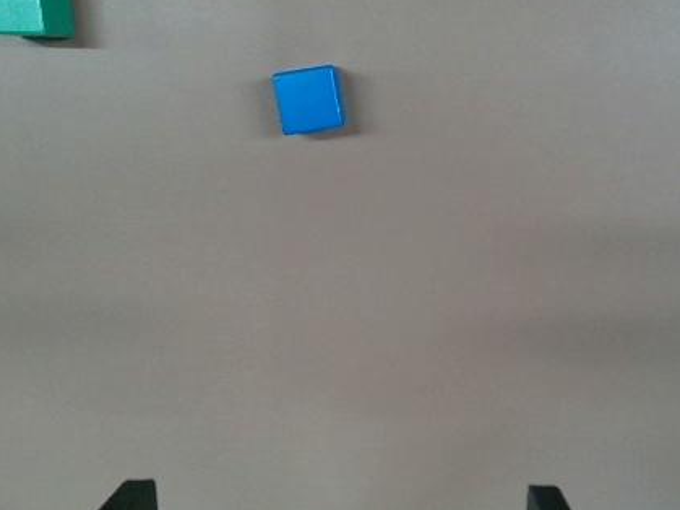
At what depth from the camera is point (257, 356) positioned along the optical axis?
2.079 ft

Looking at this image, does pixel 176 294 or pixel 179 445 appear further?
pixel 179 445

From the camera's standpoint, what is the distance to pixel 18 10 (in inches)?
20.06

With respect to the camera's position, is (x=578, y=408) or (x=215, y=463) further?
(x=215, y=463)

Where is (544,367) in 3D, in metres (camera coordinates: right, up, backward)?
(0.206, -0.114, -0.617)

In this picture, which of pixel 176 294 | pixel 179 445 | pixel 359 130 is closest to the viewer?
pixel 359 130

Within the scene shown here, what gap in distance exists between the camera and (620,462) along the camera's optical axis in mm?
640

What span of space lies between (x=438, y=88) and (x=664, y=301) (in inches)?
11.90

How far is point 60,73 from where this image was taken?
57.2 centimetres

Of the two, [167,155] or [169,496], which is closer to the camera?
[167,155]

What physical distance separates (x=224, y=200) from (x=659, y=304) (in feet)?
1.414

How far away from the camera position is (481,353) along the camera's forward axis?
61.7 centimetres

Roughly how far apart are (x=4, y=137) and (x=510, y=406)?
54.6 cm

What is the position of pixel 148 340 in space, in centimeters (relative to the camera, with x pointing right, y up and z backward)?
(-18.9, -8.5, -63.6)

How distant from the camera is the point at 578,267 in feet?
1.927

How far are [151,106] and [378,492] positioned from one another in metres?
0.450

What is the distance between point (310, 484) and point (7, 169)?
42.9 centimetres

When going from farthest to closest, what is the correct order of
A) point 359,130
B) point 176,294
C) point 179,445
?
point 179,445, point 176,294, point 359,130

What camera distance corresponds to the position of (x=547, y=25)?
1.746ft

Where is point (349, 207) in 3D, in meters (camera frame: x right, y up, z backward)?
(0.010, 0.044, -0.587)

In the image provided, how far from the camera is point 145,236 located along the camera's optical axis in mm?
607

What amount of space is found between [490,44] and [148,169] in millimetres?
326

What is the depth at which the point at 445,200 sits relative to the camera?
57.9 centimetres
